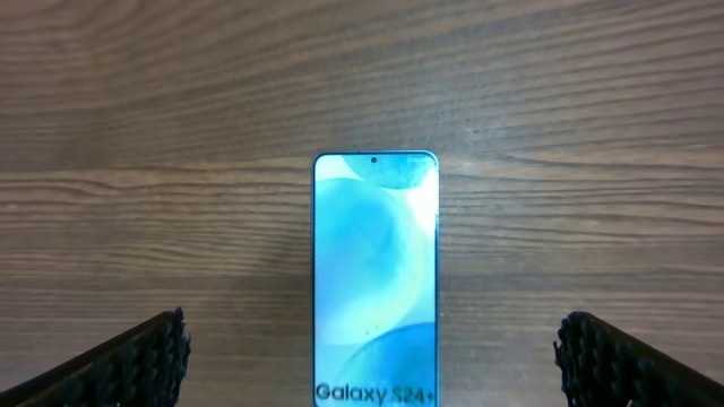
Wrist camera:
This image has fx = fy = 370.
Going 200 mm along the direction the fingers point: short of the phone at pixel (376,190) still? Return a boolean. false
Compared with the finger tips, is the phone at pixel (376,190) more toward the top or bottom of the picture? top
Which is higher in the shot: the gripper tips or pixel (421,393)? the gripper tips
